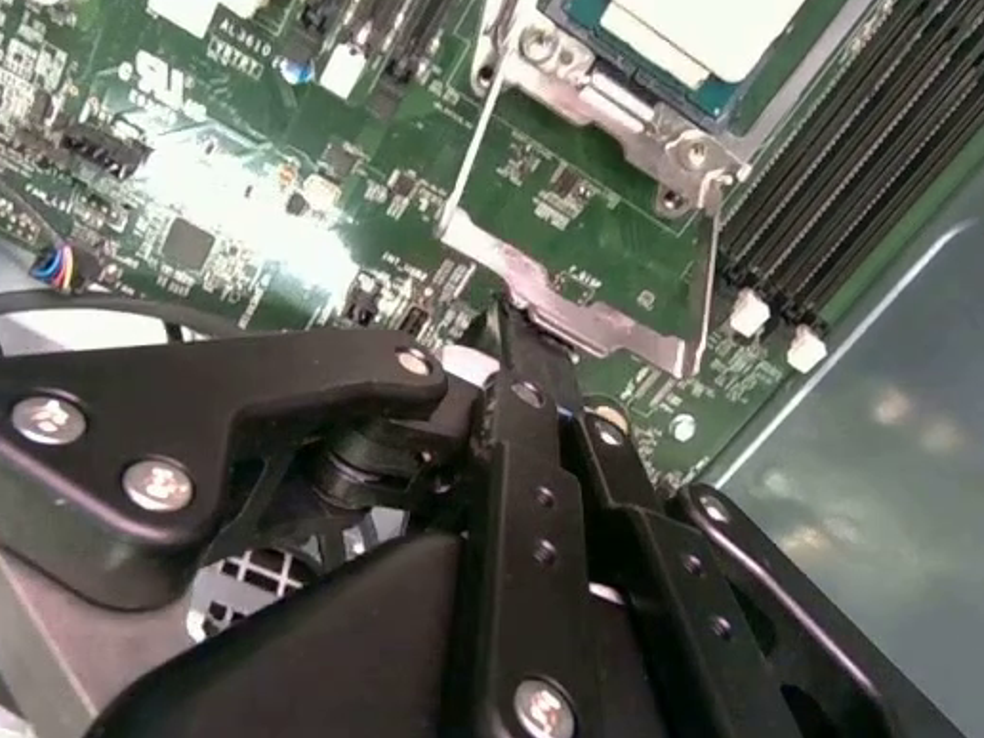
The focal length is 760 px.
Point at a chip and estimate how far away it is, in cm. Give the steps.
Position in the image: (189, 246)
Opposite edges: (176, 268), (196, 227)
Apparent span = √((196 - 176)² + (268 - 227)²) = 46 px
Real span ≈ 1.2 cm
Distance = focal length × real span / apparent span = 760 × 1.2 / 46 = 19.8 cm
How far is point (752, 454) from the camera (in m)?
0.223
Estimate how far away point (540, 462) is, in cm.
10.0
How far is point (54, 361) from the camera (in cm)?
7.5
